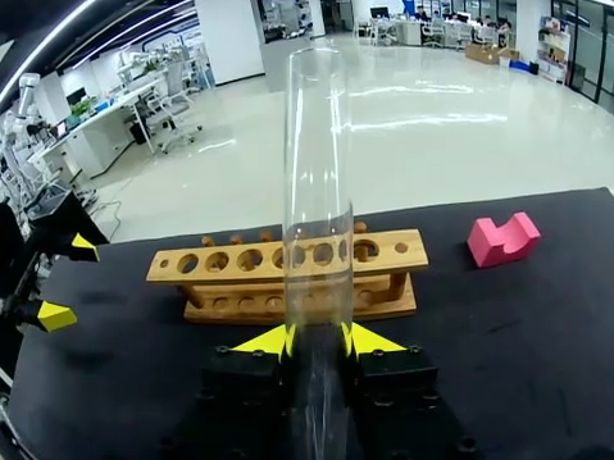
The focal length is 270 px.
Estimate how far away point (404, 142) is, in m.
2.059
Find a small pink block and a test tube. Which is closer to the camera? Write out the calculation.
Small pink block: at (510, 242), depth ≈ 26.0 cm
Test tube: at (319, 204), depth ≈ 9.7 cm
Comparison: 9.7 < 26.0
Answer: test tube
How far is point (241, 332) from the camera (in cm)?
24.6
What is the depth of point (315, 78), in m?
0.099
